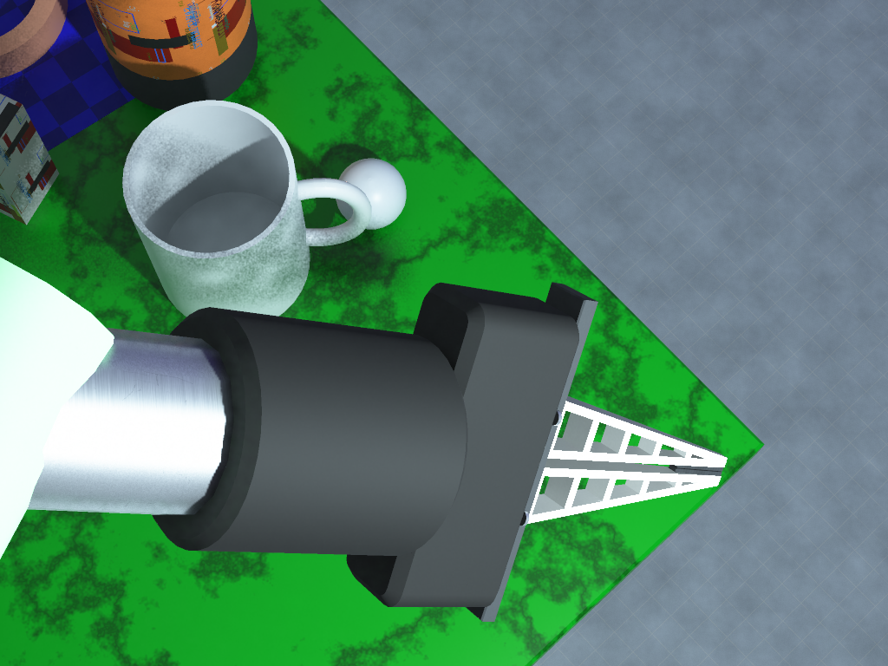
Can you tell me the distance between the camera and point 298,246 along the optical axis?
828 millimetres

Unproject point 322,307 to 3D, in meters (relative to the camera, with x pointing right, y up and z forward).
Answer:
(-0.068, 0.014, 0.876)

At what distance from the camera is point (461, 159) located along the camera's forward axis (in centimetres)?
90.6

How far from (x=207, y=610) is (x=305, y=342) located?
1.425 feet

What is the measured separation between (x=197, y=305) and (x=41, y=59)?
199 mm

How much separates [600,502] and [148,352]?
0.180m

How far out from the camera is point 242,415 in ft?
1.318

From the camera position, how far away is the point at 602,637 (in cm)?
168.2

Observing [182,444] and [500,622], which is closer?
[182,444]

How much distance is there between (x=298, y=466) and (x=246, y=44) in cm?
53.0

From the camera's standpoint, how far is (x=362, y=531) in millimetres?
432

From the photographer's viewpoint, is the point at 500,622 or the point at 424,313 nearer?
the point at 424,313

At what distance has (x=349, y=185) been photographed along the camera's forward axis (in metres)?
0.799

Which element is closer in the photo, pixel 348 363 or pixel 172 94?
pixel 348 363

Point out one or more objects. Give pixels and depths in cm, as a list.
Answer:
- mug (224, 204): 89.0 cm

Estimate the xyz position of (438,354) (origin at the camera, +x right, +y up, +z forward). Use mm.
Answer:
(-2, -6, 451)

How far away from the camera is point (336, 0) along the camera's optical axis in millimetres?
1918

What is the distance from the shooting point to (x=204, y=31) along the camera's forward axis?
83.7 centimetres
